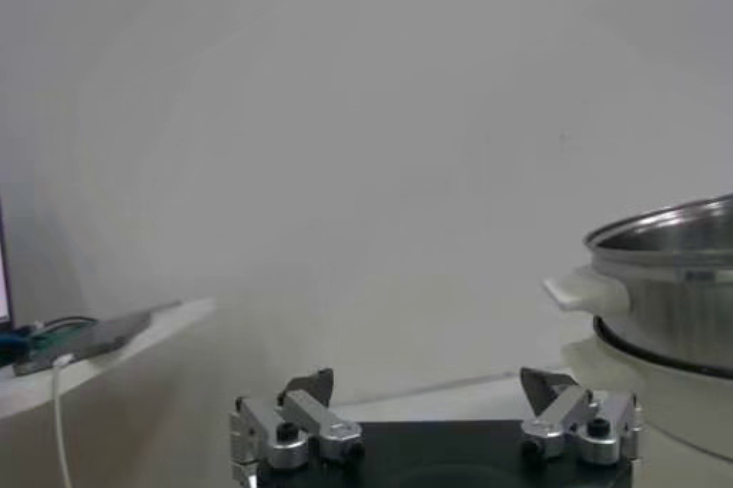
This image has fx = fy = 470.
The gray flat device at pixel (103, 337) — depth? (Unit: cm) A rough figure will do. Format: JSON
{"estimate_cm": 43}

